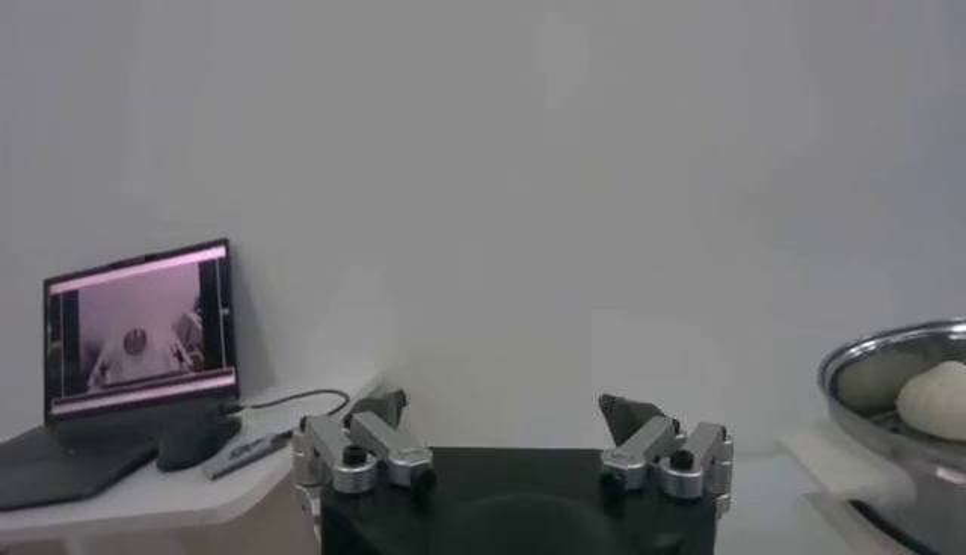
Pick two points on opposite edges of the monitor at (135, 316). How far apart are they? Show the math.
Physical size: about 24.7 cm
Edges: (128, 259), (146, 404)
Size in pixels = sqrt((146 - 128)^2 + (404 - 259)^2) = 146 px
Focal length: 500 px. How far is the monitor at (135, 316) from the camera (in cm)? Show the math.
Distance = focal length * physical size / size in pixels = 500 * 24.7 / 146 = 84.6 cm
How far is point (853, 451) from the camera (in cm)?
33.2
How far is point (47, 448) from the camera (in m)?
0.687
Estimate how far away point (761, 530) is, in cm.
55.3
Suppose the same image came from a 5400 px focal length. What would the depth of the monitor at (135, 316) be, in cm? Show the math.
Distance = focal length * physical size / size in pixels = 5400 * 24.7 / 146 = 913.6 cm
